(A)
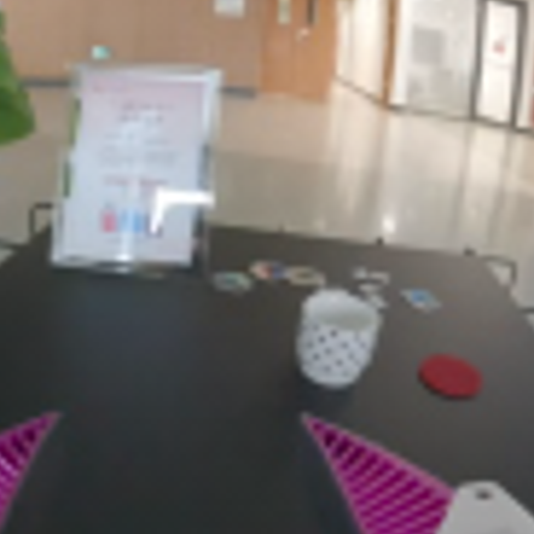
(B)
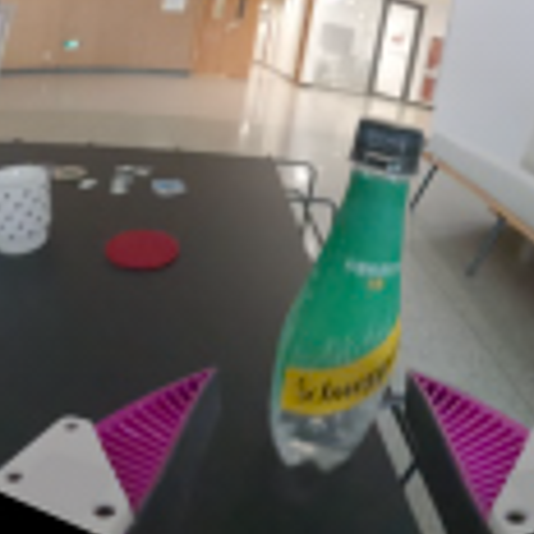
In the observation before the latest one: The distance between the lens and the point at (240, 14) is 6984 millimeters.
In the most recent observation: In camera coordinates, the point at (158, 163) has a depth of 762 millimeters.
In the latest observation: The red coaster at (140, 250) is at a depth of 464 millimeters.
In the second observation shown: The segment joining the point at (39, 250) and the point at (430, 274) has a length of 1250 millimeters.
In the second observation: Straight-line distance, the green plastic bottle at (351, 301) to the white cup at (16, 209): 384 millimeters.
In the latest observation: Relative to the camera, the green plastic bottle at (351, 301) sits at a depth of 182 millimeters.
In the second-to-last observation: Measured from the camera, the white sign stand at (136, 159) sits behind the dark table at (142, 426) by 289 millimeters.
